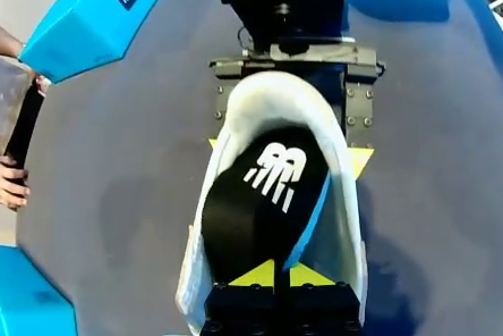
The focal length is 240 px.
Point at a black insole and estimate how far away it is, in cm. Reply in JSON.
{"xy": [261, 202], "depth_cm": 10.8}
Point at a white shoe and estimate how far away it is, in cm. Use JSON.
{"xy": [271, 100], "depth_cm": 10.2}
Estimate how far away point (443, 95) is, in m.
0.211
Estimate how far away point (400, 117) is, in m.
0.213
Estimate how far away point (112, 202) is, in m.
0.239
